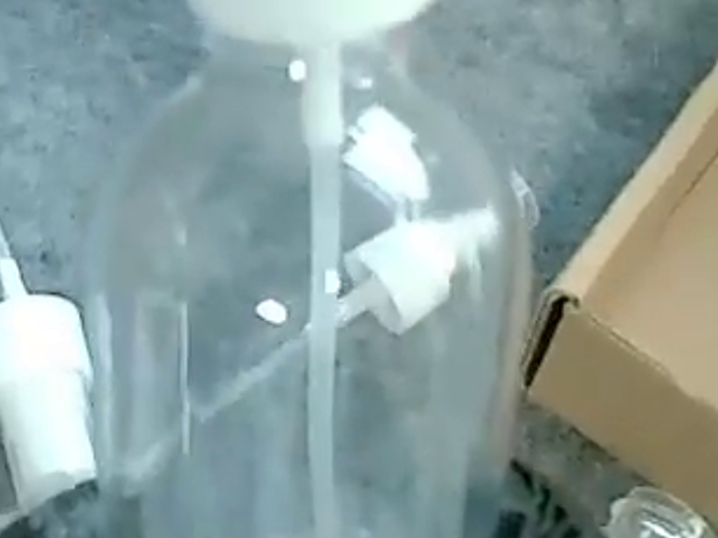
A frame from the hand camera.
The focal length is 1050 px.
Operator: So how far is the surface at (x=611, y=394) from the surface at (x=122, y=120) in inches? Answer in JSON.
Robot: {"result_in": 5.5}
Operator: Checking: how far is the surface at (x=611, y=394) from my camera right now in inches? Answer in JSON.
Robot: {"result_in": 8.1}
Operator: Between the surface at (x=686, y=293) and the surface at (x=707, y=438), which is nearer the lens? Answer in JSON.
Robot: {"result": "surface at (x=707, y=438)"}
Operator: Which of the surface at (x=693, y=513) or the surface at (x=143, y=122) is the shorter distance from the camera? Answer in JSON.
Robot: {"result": "surface at (x=693, y=513)"}
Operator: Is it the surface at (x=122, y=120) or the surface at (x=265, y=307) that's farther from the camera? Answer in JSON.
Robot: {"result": "surface at (x=122, y=120)"}
